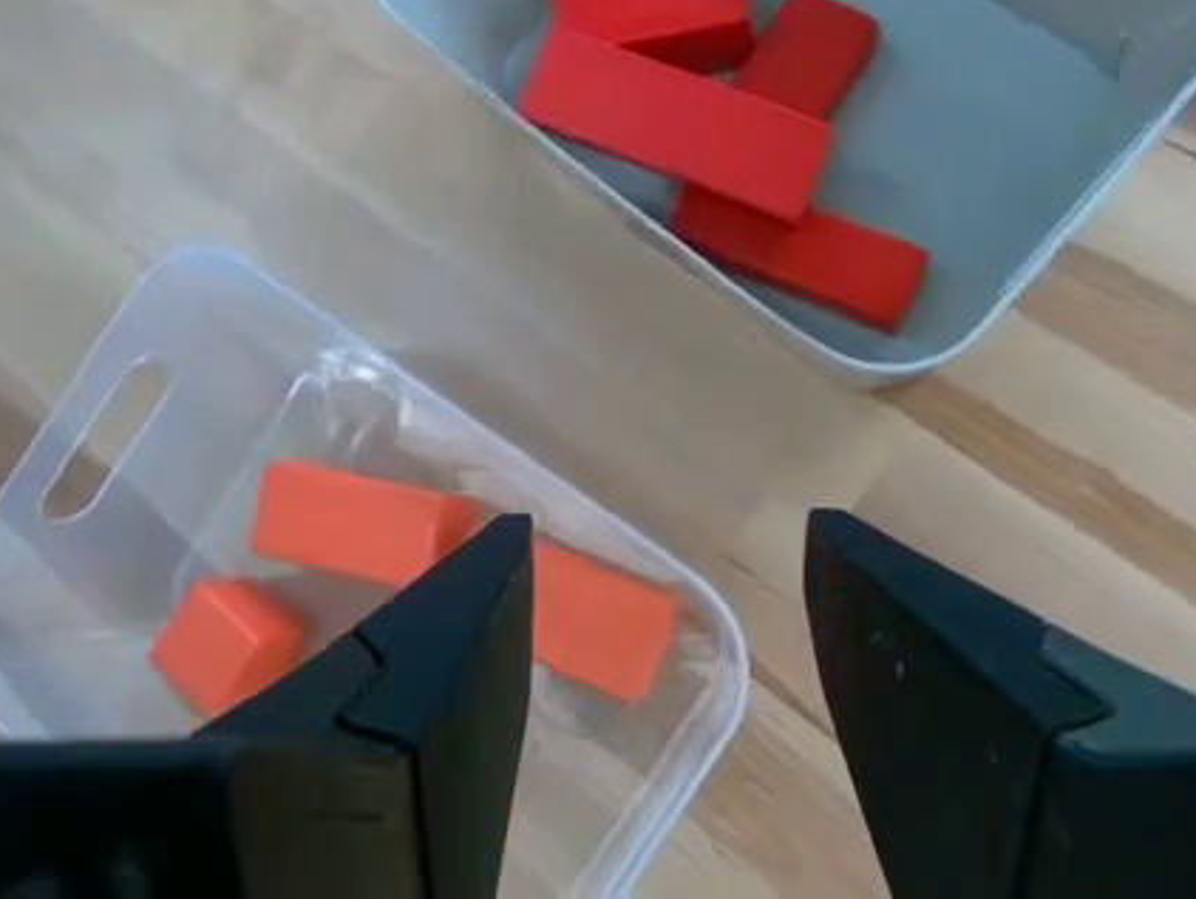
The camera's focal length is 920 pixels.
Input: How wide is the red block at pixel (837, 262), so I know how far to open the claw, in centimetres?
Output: 2.5cm.
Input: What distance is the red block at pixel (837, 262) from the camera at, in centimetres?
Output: 27.5cm.
